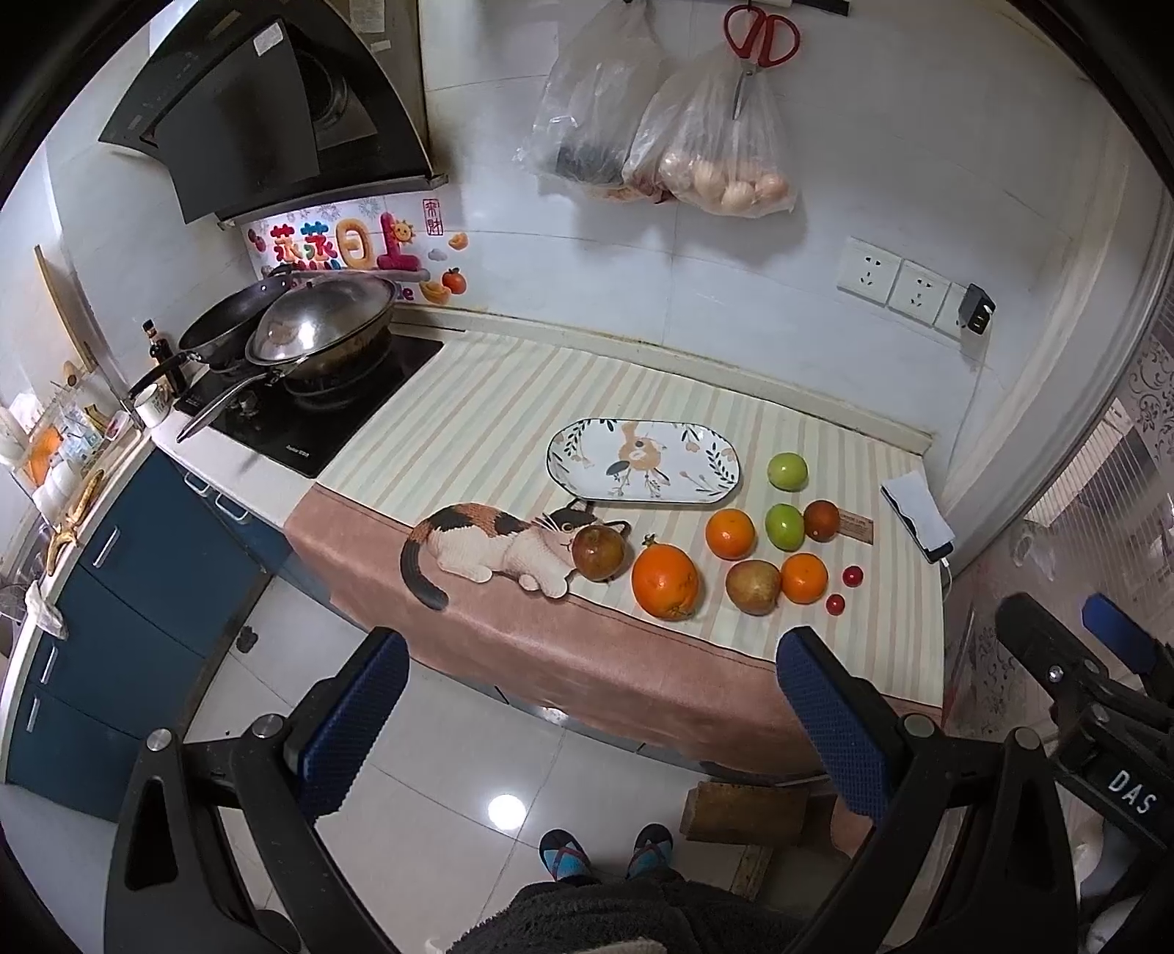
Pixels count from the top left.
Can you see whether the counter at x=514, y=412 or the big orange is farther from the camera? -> The counter.
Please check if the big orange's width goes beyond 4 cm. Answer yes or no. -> Yes.
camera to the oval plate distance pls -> Around 66 cm.
